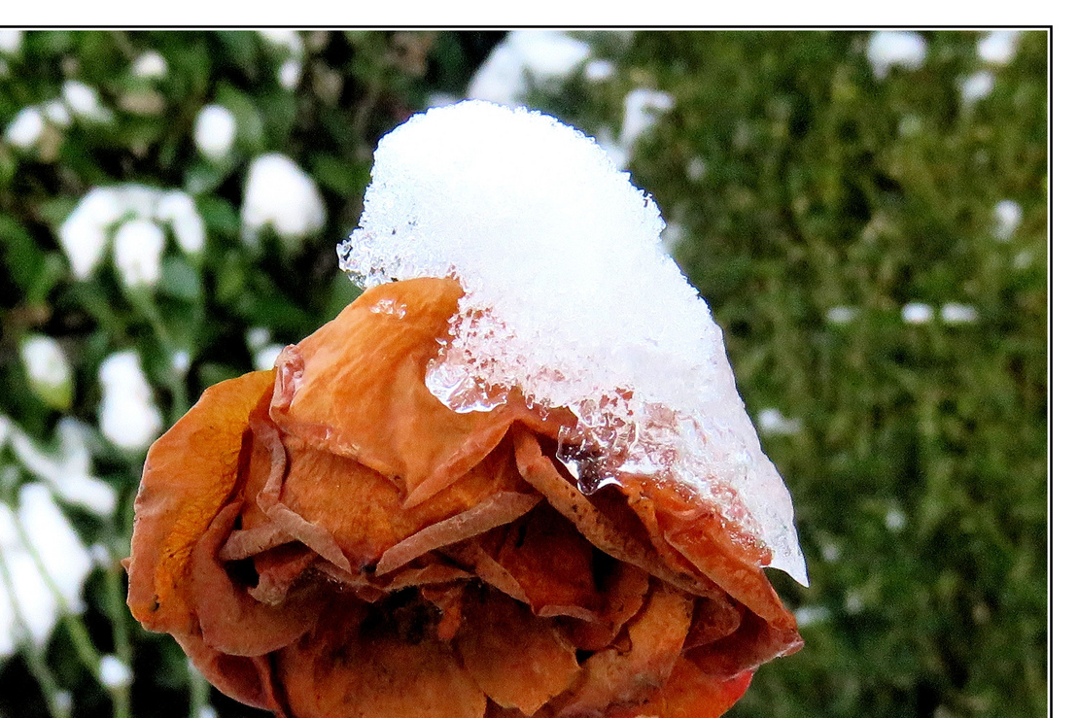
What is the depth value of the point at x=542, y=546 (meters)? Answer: 0.163 meters
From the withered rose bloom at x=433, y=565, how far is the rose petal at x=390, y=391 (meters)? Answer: 0.016 meters
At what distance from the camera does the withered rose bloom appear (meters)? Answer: 0.159 meters
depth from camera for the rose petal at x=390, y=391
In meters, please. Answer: 0.162 meters
